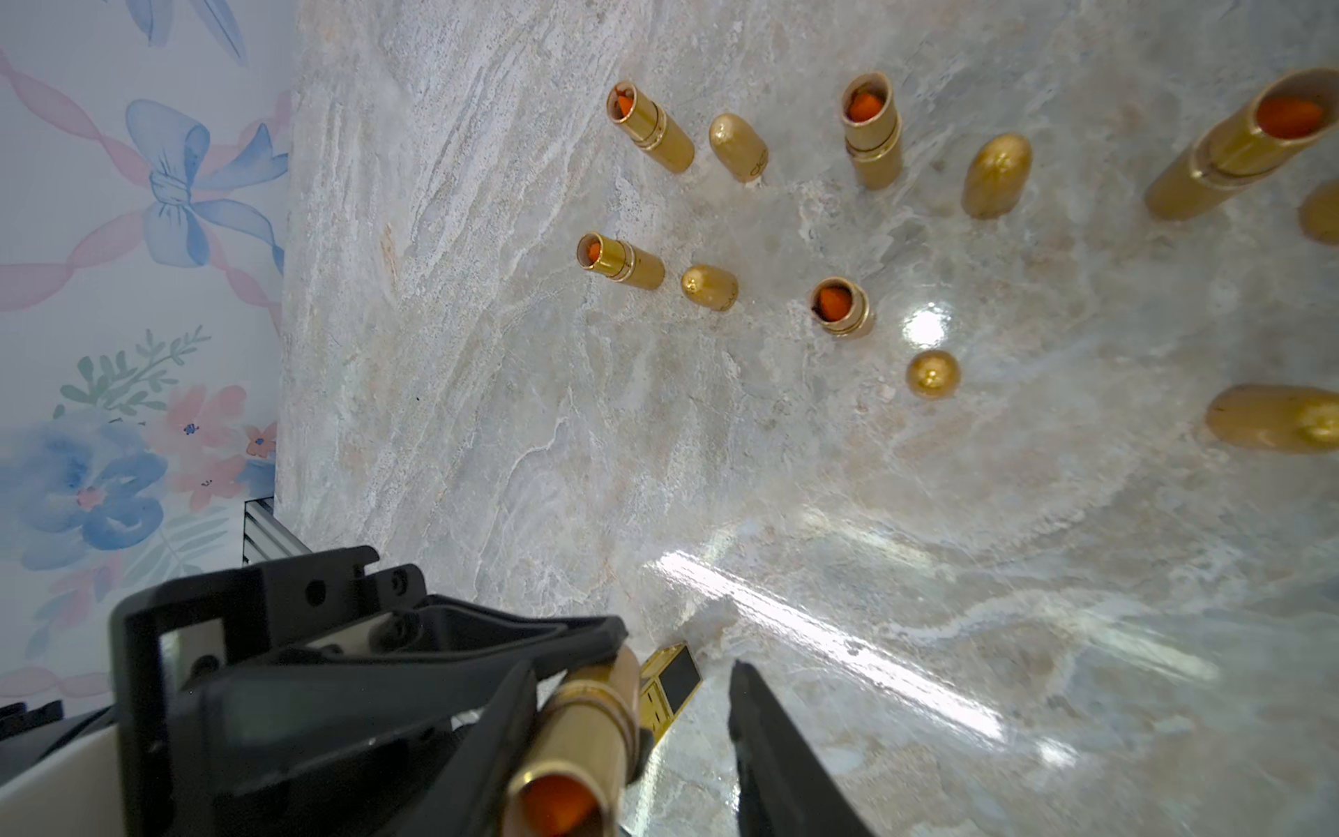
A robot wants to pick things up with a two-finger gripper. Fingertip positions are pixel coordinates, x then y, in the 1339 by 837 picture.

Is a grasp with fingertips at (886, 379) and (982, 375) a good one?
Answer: Yes

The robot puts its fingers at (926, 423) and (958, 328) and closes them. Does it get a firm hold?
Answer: Yes

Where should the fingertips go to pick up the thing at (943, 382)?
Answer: [[888, 353], [979, 396]]

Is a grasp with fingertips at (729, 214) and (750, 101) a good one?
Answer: Yes

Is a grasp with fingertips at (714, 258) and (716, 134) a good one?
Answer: No

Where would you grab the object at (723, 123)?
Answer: [[743, 199], [750, 116]]

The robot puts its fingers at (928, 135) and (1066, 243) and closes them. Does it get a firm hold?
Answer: No

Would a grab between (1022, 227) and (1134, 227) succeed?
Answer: No

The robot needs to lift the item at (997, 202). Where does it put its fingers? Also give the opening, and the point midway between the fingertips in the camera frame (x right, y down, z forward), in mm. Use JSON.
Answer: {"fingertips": [[934, 184], [1054, 193]], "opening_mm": 39, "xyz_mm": [135, -83, 180]}

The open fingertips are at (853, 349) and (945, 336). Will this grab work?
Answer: No

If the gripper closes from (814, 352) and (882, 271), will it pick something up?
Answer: Yes

